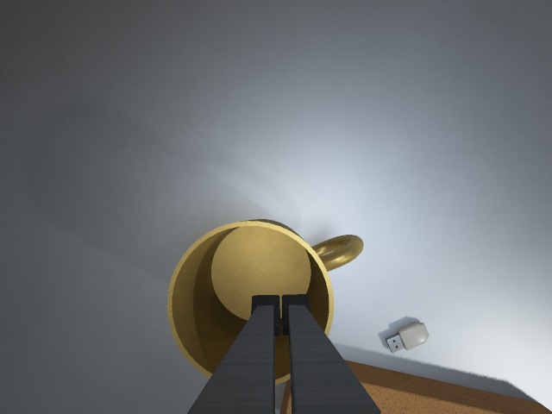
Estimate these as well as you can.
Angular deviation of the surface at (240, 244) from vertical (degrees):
90
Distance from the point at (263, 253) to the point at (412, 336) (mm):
141
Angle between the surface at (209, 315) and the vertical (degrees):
0
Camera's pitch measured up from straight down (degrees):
1
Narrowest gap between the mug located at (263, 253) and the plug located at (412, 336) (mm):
73
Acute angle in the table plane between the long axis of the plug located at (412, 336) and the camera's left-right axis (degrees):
24
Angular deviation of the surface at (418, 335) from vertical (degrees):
88
